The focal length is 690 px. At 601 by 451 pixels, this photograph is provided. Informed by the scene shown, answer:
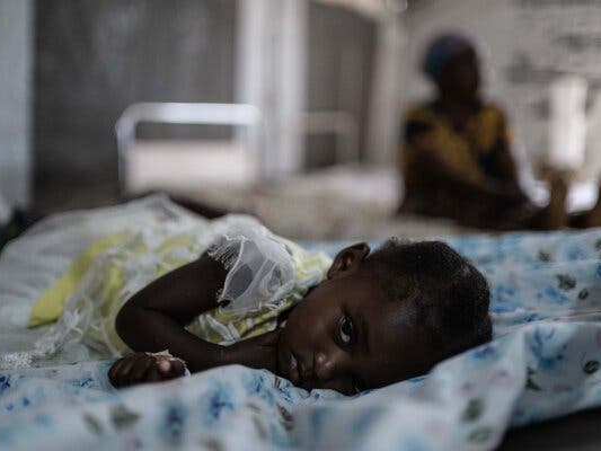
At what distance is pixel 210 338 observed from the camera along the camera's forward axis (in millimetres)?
1271

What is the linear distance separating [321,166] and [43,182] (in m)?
3.03

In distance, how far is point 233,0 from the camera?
6018 mm

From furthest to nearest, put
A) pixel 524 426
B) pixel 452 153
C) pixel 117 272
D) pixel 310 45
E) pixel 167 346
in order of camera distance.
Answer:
pixel 310 45
pixel 452 153
pixel 117 272
pixel 167 346
pixel 524 426

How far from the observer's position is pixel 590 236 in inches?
57.5

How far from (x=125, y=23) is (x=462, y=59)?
2834 millimetres

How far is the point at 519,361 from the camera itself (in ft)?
2.86

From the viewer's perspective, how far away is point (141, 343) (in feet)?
3.68

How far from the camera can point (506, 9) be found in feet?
17.0

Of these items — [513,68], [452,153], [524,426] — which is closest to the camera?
[524,426]

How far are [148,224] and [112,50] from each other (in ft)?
13.2

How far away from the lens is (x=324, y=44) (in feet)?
22.6

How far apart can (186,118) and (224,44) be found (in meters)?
0.83

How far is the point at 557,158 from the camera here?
4526 millimetres

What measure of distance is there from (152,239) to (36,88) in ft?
12.5

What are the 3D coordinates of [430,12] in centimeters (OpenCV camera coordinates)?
(127, -208, 674)

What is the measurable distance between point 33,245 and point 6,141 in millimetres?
1896

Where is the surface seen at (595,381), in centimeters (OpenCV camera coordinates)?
(42, 22, 99)

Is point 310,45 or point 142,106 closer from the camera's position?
point 142,106

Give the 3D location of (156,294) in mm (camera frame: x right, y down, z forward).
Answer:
(-238, 114, 1133)

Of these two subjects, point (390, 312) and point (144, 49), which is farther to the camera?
point (144, 49)

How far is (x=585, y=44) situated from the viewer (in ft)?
11.4

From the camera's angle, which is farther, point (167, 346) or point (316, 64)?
point (316, 64)
